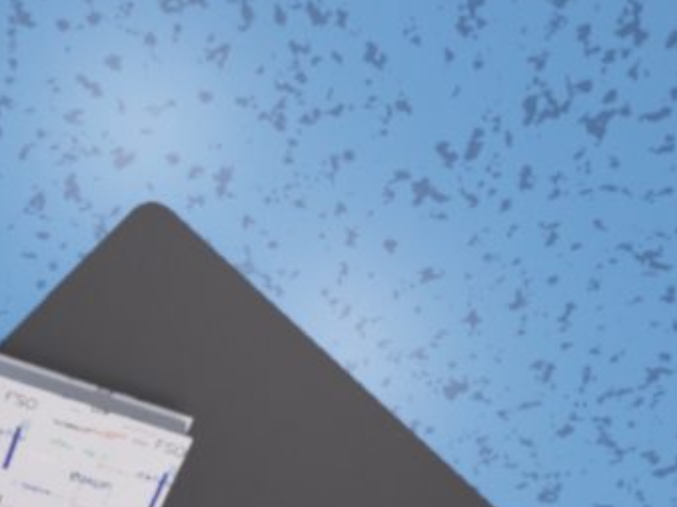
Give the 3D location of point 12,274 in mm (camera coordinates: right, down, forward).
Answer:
(-112, 7, 219)

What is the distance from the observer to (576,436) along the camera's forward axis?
28.7cm

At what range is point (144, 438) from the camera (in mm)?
236

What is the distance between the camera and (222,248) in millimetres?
230

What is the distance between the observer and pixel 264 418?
0.258 m

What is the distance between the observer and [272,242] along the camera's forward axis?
0.233 metres

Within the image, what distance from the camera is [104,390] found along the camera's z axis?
240mm

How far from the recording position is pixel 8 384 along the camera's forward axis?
21.9cm

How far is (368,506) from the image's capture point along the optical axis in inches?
11.10

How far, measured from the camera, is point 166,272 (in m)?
0.229
